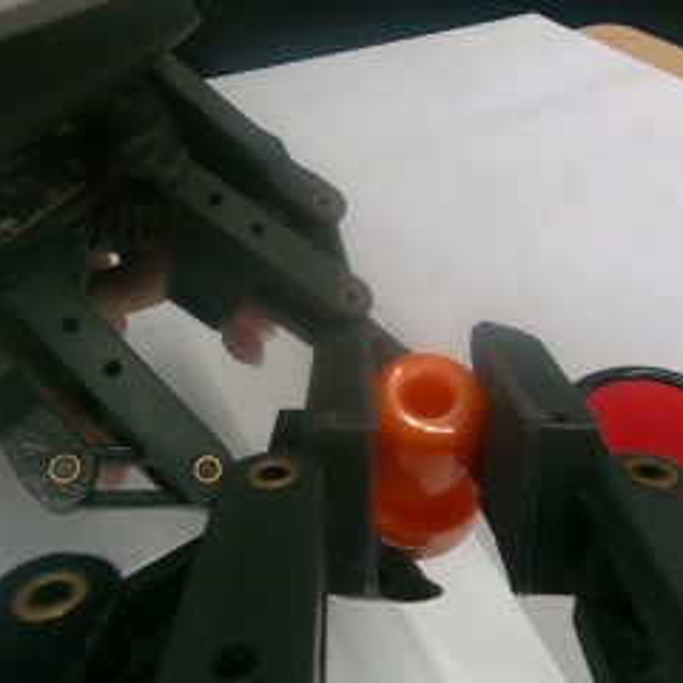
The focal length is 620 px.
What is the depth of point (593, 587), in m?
0.072
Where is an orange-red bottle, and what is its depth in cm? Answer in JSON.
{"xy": [431, 394], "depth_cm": 9.5}
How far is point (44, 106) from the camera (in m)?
0.077
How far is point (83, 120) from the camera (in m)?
0.106
